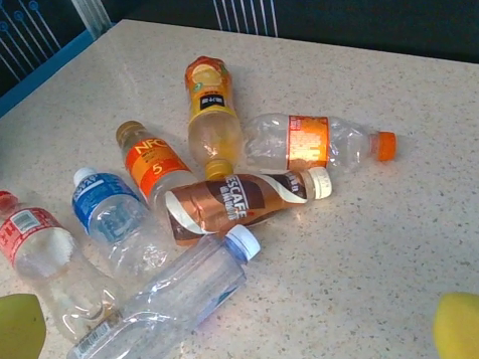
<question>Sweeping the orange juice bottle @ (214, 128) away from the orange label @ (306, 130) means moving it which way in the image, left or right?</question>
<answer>left</answer>
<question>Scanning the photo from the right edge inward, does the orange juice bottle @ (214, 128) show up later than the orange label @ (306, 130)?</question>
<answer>yes</answer>
